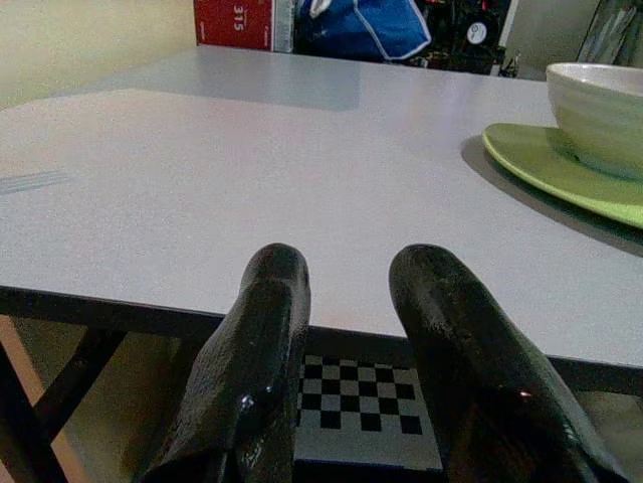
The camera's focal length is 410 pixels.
* **the surface at (400, 197) depth estimate:** 26.2 cm.
* **nearer to lens (the surface at (439, 276) / the surface at (241, 50)):** The surface at (439, 276).
* **nearer the camera, the surface at (549, 367) or the surface at (588, 330):** The surface at (549, 367).
* **the surface at (198, 167) z-depth:** 27.8 cm.
* **depth to the surface at (153, 109):** 38.4 cm.
